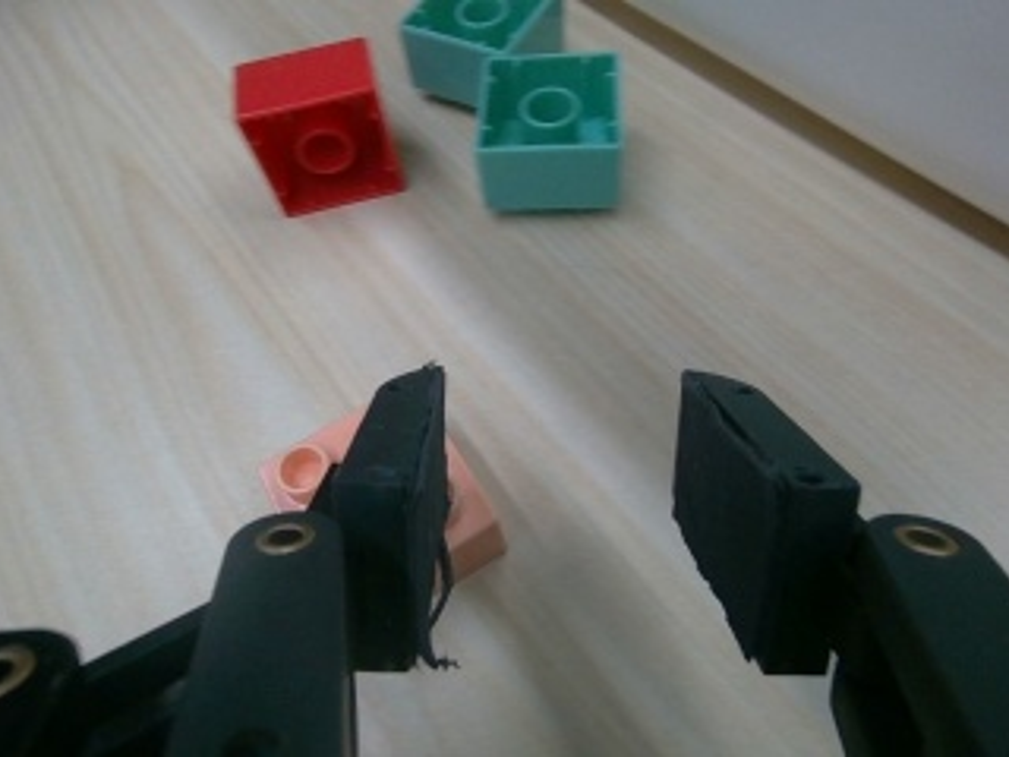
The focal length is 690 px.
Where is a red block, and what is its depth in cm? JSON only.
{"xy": [307, 96], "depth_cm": 14.9}
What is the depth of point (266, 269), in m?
0.166
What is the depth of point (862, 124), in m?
0.151
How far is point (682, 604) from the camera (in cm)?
12.1
